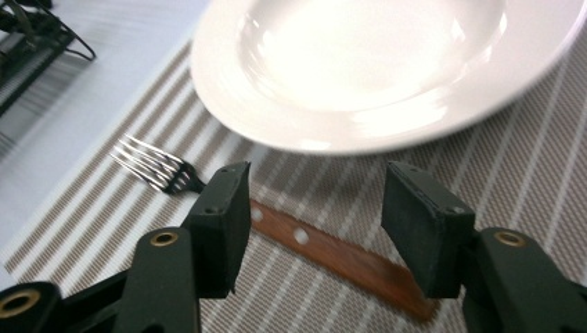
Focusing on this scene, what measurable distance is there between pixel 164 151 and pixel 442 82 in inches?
7.06

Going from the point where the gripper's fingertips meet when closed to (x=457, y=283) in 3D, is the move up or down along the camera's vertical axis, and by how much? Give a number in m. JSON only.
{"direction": "down", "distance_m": 0.021}

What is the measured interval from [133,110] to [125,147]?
0.04m

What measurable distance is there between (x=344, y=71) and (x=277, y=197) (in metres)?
0.09

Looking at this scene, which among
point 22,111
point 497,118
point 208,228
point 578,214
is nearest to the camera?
point 208,228

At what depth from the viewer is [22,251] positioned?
208mm

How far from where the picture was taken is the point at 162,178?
0.20 m

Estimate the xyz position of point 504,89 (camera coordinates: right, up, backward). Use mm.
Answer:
(85, 31, -119)

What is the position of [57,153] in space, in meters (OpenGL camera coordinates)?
(-0.197, 0.012, -0.250)

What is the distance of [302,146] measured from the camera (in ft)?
0.44

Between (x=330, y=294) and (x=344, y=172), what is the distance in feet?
0.20

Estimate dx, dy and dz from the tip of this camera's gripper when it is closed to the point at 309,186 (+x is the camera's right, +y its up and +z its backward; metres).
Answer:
(0.000, -0.002, -0.052)

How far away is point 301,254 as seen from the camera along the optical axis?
14.6 centimetres

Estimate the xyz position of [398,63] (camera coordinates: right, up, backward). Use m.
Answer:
(0.063, 0.062, -0.177)

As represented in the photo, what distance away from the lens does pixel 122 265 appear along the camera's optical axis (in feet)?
0.58

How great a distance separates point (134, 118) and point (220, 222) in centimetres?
20.5

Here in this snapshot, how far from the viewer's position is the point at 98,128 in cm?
24.8

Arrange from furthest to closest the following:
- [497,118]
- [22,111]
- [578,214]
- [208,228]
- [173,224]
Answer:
[22,111], [173,224], [497,118], [578,214], [208,228]

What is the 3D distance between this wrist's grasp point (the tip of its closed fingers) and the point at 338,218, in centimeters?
4.5

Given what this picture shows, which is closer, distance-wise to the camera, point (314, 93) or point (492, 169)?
point (492, 169)

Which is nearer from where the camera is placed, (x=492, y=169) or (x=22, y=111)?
(x=492, y=169)

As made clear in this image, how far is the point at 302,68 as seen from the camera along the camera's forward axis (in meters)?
0.20

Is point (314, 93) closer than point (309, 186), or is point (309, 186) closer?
point (309, 186)

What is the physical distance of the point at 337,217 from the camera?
0.498 feet

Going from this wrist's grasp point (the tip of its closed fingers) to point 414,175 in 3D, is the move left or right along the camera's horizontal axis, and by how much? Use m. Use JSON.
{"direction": "right", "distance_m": 0.028}

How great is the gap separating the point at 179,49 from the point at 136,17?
10.3 centimetres

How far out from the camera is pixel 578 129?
0.14 metres
